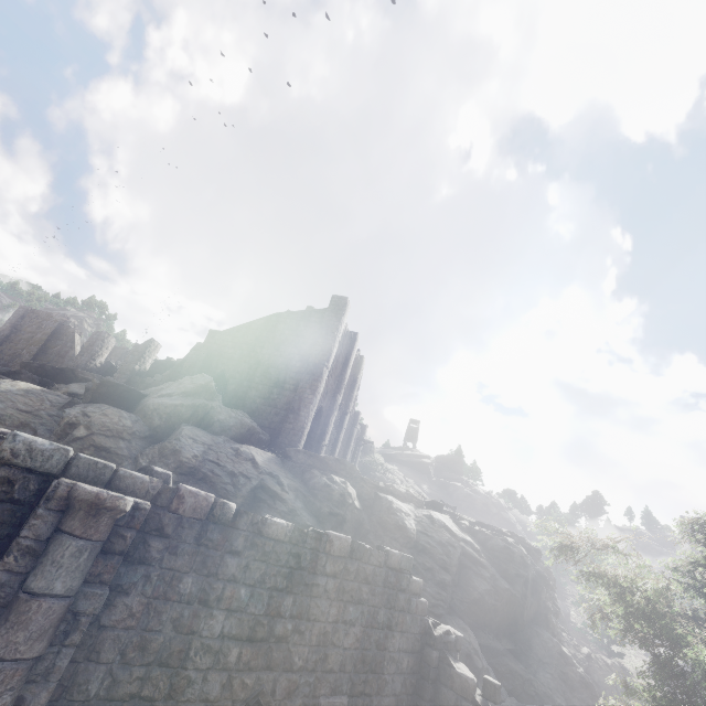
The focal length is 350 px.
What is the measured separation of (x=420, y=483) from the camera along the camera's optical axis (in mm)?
70875

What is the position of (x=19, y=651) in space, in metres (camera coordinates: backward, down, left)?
(-4.13, 3.49, 3.91)

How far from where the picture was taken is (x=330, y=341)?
84.7ft

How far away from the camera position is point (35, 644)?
425 cm

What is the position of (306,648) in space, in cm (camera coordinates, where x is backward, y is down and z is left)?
(-711, 594, 94)

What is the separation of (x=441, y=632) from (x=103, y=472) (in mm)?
9490

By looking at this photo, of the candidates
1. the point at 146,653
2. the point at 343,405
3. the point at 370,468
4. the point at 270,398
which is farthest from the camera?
the point at 370,468

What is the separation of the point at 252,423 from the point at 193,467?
19.1 feet

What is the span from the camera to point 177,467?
1437 cm

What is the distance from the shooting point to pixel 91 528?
15.4ft

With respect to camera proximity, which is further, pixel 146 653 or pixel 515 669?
pixel 515 669

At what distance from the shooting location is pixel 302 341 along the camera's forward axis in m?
26.6

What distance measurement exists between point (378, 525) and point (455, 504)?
192 feet

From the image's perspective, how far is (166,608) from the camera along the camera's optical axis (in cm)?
567

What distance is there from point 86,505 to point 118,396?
17.2 metres

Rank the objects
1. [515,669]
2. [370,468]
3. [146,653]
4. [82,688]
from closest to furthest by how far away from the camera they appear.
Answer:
[82,688] < [146,653] < [515,669] < [370,468]

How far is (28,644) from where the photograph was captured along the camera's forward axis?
165 inches

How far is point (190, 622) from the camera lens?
5.87 metres

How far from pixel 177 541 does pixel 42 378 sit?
966 inches

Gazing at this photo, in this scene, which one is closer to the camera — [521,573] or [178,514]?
[178,514]

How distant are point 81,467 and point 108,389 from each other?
52.7ft

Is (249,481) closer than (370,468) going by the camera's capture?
Yes

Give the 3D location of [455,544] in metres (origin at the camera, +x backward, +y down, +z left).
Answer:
(-17.88, 9.69, -5.17)
